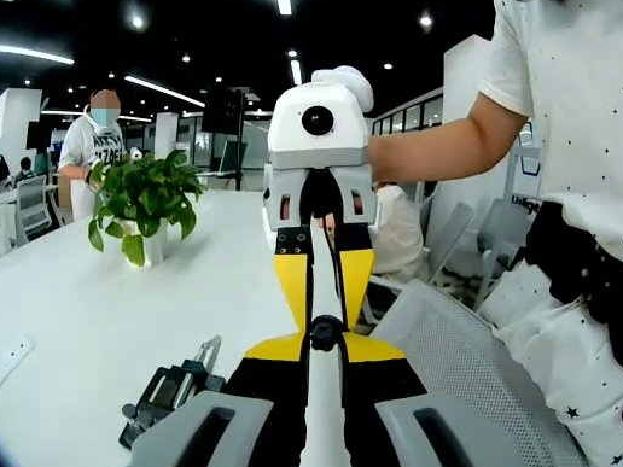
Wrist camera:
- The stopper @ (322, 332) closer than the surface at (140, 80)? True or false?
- True
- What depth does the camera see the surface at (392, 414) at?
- 54mm
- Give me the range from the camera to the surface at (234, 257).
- 715mm
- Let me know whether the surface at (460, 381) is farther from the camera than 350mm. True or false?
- False
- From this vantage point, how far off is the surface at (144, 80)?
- 3663mm
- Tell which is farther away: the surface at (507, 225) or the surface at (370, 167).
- The surface at (507, 225)
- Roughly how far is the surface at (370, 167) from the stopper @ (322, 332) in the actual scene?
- 137mm
